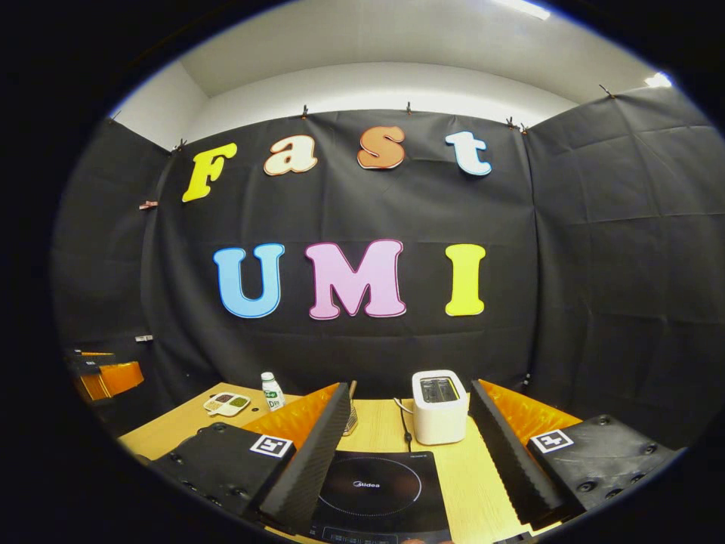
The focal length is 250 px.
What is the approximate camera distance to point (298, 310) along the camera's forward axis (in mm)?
951

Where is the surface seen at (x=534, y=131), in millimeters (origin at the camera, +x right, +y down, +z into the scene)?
(893, -921, 858)

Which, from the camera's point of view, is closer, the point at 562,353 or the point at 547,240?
the point at 562,353

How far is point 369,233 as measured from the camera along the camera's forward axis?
0.966m

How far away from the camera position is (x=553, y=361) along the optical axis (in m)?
0.756

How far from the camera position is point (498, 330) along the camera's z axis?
91.4 centimetres

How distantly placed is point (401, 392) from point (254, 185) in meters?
1.230

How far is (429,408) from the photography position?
44.2 centimetres

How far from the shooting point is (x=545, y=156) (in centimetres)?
82.0

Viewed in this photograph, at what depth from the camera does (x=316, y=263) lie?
3.141 ft

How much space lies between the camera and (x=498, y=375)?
2.926 feet

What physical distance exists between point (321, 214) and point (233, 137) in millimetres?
796

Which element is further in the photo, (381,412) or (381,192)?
(381,192)

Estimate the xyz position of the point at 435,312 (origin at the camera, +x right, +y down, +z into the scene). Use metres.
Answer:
(0.293, 0.187, 0.932)

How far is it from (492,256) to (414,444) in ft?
2.908

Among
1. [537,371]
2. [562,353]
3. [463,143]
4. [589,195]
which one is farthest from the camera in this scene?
[463,143]

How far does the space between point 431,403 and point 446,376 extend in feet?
0.525

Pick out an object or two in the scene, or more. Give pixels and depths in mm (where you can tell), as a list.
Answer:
- white ceiling (391, 37)
- light wooden table (391, 424): 586 mm
